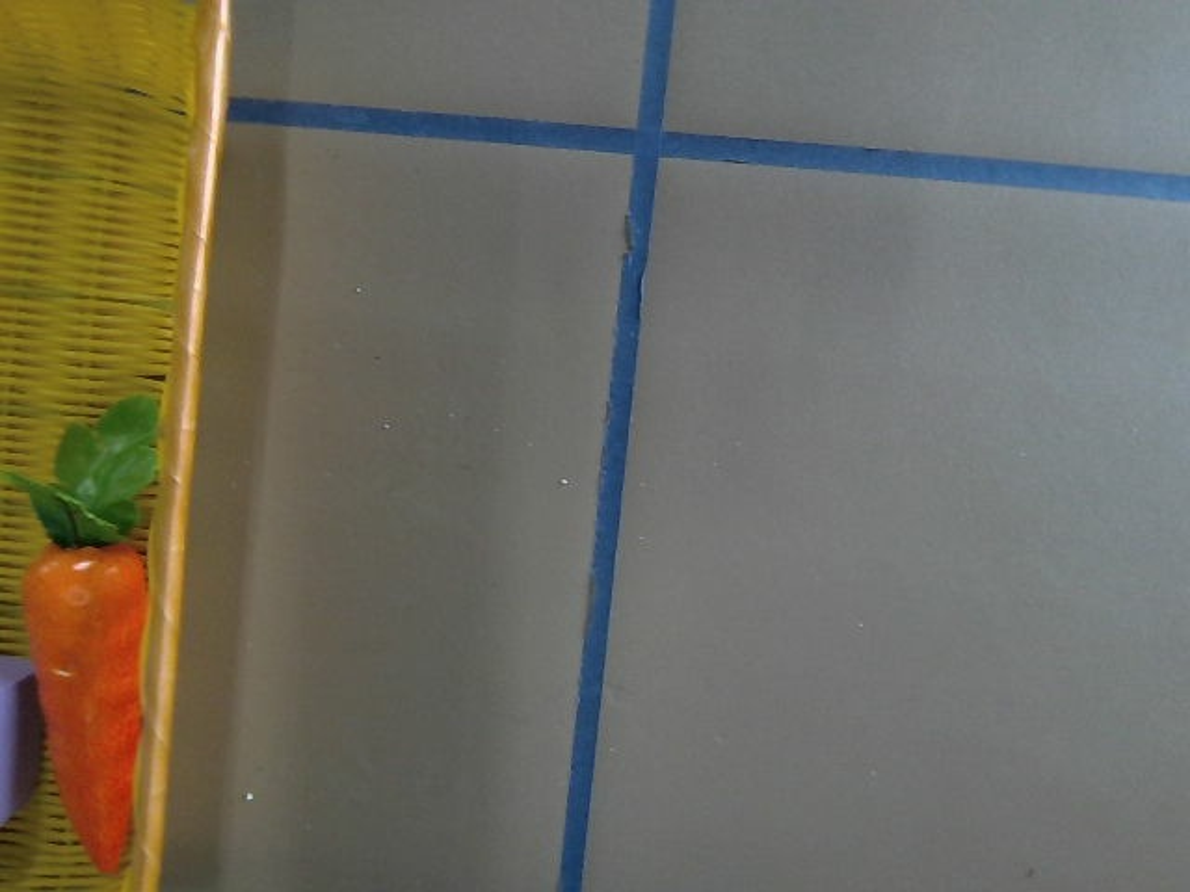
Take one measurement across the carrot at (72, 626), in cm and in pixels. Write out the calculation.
Actual size ≈ 15.5 cm
Edge pixels: (65, 809), (80, 425)
Size in the image = √((80 - 65)² + (809 - 425)²) = 384 px
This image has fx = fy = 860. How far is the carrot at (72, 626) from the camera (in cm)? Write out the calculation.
Distance from the camera = focal length × actual size / size in the image = 860 × 15.5 / 384 = 34.7 cm
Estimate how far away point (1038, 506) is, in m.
0.352
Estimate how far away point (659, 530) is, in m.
0.358
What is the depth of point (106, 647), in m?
0.330
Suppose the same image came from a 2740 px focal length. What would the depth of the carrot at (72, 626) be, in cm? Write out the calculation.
Distance from the camera = focal length × actual size / size in the image = 2740 × 15.5 / 384 = 110.6 cm
